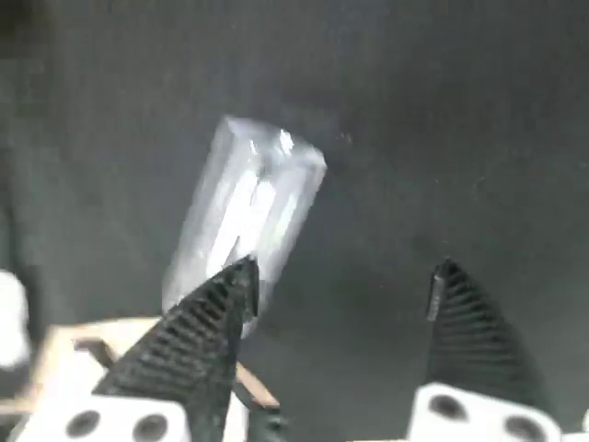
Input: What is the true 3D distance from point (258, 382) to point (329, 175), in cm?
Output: Straight line: 12.2cm.
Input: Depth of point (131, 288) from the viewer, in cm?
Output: Somewhere near 20.4cm.
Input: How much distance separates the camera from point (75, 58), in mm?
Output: It's about 164mm away.
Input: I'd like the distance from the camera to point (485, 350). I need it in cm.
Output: I'd say 9.0cm.
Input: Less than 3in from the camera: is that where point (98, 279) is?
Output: No
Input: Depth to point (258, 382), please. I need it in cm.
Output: Maybe 22.8cm.
